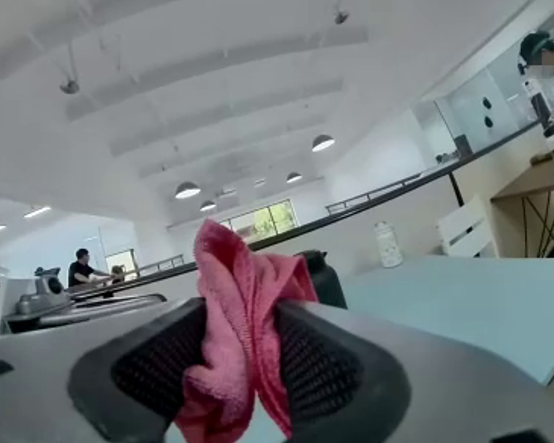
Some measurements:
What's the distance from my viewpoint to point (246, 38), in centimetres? Approximately 275.2 centimetres.
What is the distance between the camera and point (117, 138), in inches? 142.0 inches or so.
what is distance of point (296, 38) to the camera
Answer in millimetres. 3117 millimetres or so.
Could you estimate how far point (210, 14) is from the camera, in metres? It's 2.066 metres away.
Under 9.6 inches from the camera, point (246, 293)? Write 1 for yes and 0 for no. 1
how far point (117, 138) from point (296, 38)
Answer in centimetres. 385.3 centimetres or so.
